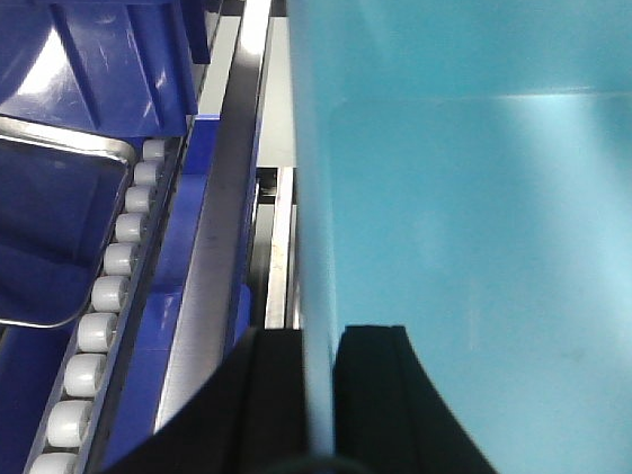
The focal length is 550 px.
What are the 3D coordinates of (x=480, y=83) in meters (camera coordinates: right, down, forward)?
(0.068, -0.064, 0.230)

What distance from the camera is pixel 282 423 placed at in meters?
0.083

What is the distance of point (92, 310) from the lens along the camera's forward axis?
0.446 metres

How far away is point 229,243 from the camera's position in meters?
0.447

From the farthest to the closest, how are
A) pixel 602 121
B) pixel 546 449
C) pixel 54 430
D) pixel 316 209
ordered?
pixel 54 430
pixel 602 121
pixel 546 449
pixel 316 209

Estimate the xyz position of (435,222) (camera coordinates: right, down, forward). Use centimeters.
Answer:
(4.8, -0.6, 22.4)

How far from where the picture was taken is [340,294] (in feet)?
0.771

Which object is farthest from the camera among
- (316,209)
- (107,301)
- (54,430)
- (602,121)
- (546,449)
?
(107,301)

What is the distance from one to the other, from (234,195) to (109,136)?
18.2 cm

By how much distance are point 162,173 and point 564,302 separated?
435mm

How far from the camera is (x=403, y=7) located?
0.711 ft

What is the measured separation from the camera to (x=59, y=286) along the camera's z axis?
0.459m

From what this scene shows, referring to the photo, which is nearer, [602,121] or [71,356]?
[602,121]

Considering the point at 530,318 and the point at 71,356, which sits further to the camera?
the point at 71,356

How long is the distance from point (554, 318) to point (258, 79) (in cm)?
44.6

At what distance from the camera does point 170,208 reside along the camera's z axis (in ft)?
1.804

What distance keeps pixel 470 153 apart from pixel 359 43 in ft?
0.216

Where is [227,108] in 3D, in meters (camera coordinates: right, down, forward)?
(-0.089, -0.128, 0.551)

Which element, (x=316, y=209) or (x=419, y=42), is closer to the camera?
(x=316, y=209)

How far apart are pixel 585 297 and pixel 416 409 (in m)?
0.156

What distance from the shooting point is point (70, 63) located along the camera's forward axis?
495 millimetres

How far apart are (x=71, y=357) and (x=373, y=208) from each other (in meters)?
0.281

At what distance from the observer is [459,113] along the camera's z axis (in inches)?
9.19
